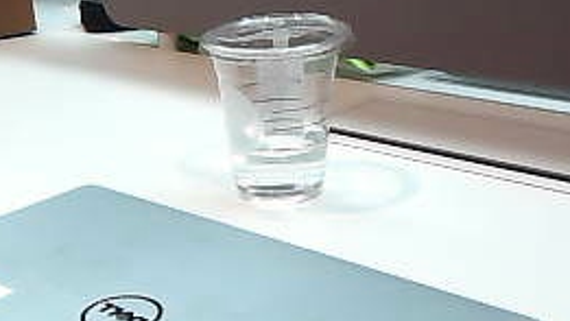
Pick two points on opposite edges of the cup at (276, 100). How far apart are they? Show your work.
Real size ~ 12.0 cm
Opposite edges: (276, 14), (276, 199)
Size in pixels = 199 - 14 = 185 px
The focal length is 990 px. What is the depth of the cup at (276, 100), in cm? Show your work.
Depth = focal length * real size / size in pixels = 990 * 12.0 / 185 = 64.2 cm
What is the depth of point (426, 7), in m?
0.815
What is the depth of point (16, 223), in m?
0.595
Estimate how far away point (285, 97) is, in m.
0.611
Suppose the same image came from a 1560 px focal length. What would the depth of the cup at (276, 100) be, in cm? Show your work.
Depth = focal length * real size / size in pixels = 1560 * 12.0 / 185 = 101.2 cm
